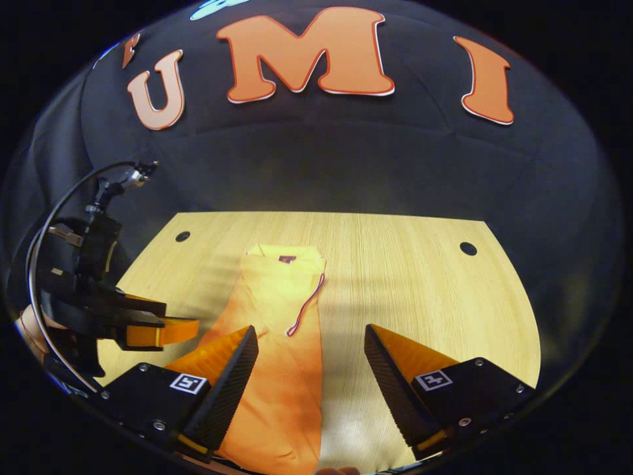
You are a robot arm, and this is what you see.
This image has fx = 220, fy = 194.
What's the as-the-crow-flies distance from the surface at [318, 320] to the surface at [293, 320]?
1: 1.0 inches
2: 1.7 inches
Answer:
2
What distance is the surface at [450, 144] from the camera at?
1: 21.3 inches
2: 14.5 inches
Answer:
2
Give the depth of the surface at [127, 261] relative to the camera.
1: 51.7 inches
2: 6.7 inches
3: 13.3 inches
4: 26.2 inches
Answer:
4
does the surface at [467, 270] exceed 39 inches in distance from the camera
1: No
2: Yes
Answer:
1
